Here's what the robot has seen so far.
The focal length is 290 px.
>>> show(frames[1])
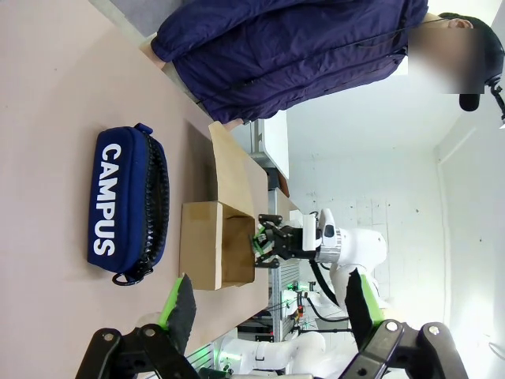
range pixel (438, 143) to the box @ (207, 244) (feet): 11.2
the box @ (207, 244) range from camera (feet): 1.9
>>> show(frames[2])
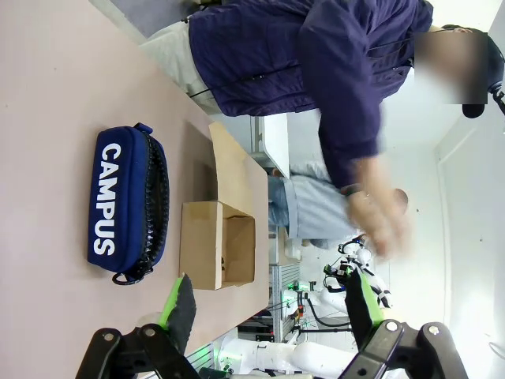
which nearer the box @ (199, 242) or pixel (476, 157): box @ (199, 242)
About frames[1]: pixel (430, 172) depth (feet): 10.3
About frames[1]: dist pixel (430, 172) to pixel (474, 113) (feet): 4.1
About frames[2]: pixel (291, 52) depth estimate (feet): 1.9
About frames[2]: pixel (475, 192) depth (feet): 7.3
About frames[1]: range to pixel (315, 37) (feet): 1.9
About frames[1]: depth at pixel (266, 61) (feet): 2.1
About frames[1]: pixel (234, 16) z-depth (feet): 1.7
